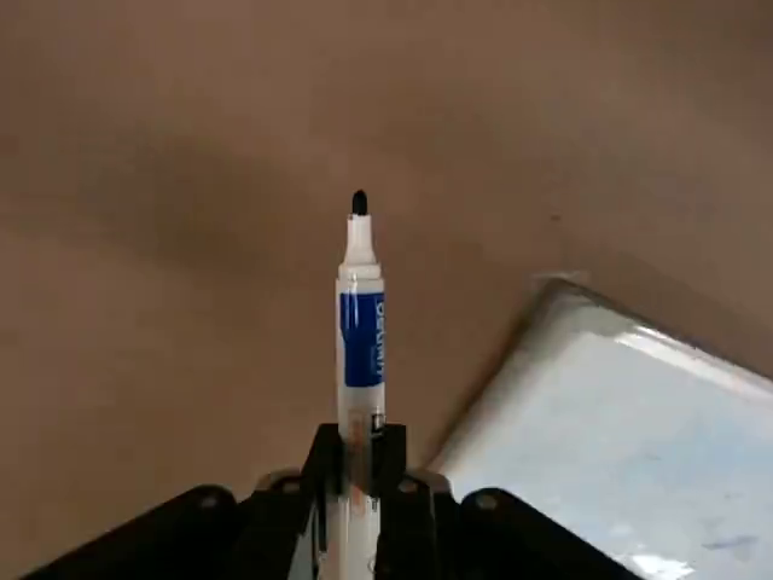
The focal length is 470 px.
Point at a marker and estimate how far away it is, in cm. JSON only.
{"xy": [360, 283], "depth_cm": 13.4}
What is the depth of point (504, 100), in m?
0.211
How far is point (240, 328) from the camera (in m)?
0.259
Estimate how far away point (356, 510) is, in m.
0.140
